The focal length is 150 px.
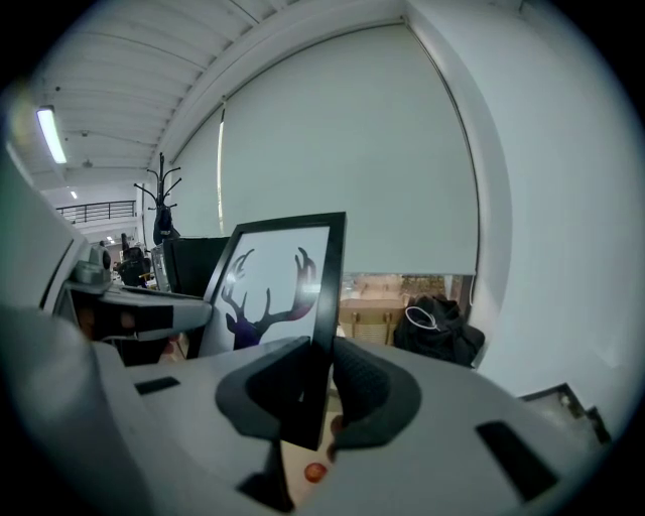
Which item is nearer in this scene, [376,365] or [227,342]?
[376,365]

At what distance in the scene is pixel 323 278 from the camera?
13.0 cm

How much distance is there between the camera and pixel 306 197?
2.608ft

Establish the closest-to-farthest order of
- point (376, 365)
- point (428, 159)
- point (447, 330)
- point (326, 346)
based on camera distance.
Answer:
point (376, 365) < point (326, 346) < point (447, 330) < point (428, 159)

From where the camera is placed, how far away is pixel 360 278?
1.123m

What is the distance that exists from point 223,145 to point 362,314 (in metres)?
1.681

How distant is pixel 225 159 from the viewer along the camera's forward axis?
101.5 cm

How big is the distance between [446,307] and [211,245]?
1.198 m

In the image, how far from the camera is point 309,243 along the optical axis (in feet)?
0.481

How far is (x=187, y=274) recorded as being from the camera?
58.1 cm

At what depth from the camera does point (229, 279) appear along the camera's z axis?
15.1 centimetres

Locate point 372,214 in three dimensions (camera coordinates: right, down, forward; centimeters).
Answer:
(22.9, -21.7, 68.3)

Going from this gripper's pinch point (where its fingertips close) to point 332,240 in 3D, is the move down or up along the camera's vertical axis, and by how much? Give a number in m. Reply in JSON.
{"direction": "up", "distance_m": 0.072}

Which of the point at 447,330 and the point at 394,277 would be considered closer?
the point at 447,330

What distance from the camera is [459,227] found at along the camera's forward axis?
539 mm

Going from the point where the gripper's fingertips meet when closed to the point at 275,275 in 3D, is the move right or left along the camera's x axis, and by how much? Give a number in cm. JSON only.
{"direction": "left", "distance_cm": 3.9}

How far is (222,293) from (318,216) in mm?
134

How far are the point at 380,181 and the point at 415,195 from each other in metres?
0.172

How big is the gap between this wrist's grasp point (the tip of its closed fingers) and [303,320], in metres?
0.018

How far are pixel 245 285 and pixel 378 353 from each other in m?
0.133

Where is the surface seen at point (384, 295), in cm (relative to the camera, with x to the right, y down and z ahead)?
(43.4, 25.6, 103.1)

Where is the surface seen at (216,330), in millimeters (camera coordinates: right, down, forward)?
(-113, 73, 132)

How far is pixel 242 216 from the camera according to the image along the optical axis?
39.77 inches

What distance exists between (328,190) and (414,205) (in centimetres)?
42.5

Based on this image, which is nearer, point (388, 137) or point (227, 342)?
point (227, 342)

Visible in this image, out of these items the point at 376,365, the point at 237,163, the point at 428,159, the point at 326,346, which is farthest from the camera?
the point at 237,163

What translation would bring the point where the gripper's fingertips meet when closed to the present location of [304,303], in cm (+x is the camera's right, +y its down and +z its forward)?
(-0.9, -1.6, 2.0)
